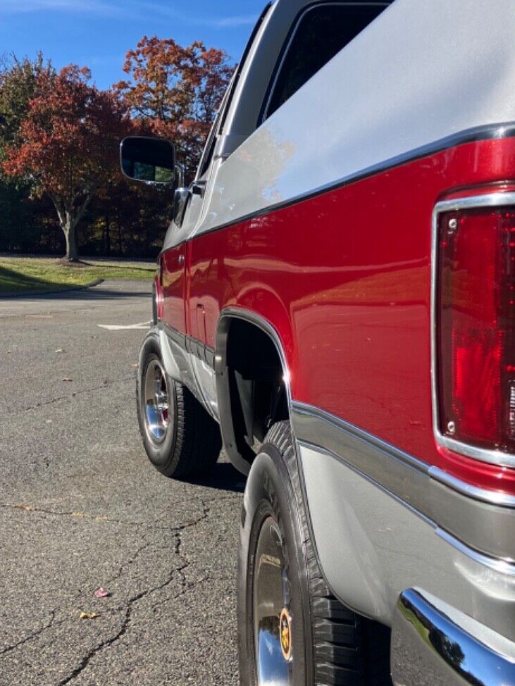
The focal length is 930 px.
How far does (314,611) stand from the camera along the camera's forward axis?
1836 millimetres

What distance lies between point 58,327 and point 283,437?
12.3 metres

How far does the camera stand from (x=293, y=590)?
1.98 metres

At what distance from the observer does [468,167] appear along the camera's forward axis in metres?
1.29

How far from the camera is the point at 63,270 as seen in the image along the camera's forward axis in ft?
112

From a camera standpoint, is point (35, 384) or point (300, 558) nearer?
point (300, 558)

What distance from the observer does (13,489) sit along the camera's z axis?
505 centimetres

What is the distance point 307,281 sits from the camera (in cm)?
199

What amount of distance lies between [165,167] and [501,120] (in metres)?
4.13

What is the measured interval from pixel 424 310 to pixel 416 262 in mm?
78

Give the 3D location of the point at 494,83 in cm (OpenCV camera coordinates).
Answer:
(32, -36, 129)

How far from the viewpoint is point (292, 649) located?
2023mm

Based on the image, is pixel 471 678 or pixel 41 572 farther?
pixel 41 572

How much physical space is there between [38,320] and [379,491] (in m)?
14.7

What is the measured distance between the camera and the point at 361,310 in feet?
5.41

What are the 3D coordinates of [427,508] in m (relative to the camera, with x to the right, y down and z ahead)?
(0.25, 0.25, 1.40)

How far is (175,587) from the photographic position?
146 inches

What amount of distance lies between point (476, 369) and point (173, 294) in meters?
3.50

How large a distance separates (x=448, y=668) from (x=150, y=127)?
41.7 m

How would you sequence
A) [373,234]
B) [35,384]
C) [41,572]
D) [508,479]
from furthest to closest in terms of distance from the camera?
[35,384]
[41,572]
[373,234]
[508,479]

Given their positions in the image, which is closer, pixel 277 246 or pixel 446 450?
pixel 446 450

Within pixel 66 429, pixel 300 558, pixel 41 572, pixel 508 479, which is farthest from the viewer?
pixel 66 429

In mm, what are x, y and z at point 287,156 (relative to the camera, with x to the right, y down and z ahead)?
(74, -461, 2291)
